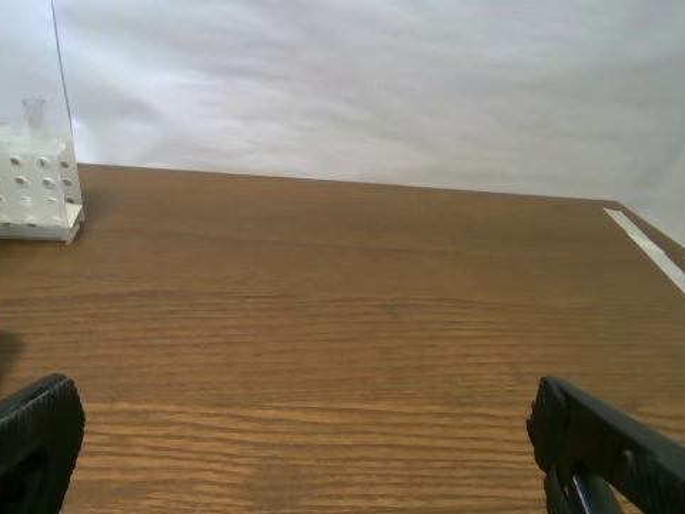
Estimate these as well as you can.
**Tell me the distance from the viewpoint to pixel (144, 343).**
Approx. 33.4 centimetres.

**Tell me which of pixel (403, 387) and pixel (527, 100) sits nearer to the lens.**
Pixel (403, 387).

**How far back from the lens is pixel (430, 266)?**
Approx. 49.5 centimetres.

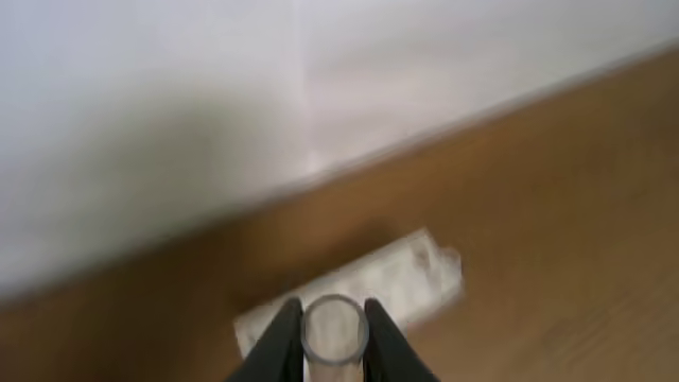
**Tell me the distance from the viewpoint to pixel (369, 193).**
Approx. 43.0 centimetres.

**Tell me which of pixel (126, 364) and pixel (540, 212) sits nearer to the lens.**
Pixel (126, 364).

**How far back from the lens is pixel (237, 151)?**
Approx. 33.0 centimetres.

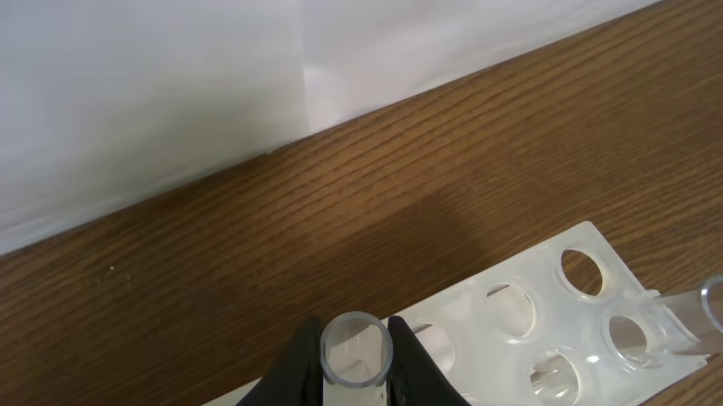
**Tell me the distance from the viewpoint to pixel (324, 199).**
Approx. 23.6 centimetres.

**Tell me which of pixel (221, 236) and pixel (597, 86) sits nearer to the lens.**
Pixel (221, 236).

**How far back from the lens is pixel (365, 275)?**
Approx. 21.5 centimetres.

